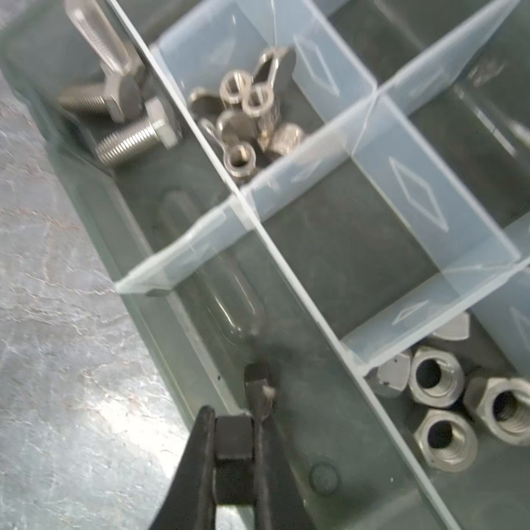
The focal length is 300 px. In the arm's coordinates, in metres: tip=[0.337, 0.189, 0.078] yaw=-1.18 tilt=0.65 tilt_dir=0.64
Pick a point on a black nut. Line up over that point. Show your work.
Black nut: pixel (232, 448)
Going straight down, the gripper lands at: (229, 429)
Offset right in the image ≈ 0.004 m
Offset up in the image ≈ 0.002 m
Image right, in the arm's axes = (cos(yaw), sin(yaw)) = (cos(-1.18), sin(-1.18)) = (0.381, -0.925)
Image up, in the arm's axes = (-sin(yaw), cos(yaw)) = (0.925, 0.381)
Move = offset right × image right + offset up × image up = 0.004 × (0.381, -0.925) + 0.002 × (0.925, 0.381) = (0.003, -0.003) m
New position = tip + move = (0.337, 0.189) + (0.003, -0.003) = (0.340, 0.186) m
Distance to move = √(0.003² + (-0.003)²) = 0.004 m
Lined up before moving (within 0.02 m)? 0.004 < 0.02, so yes
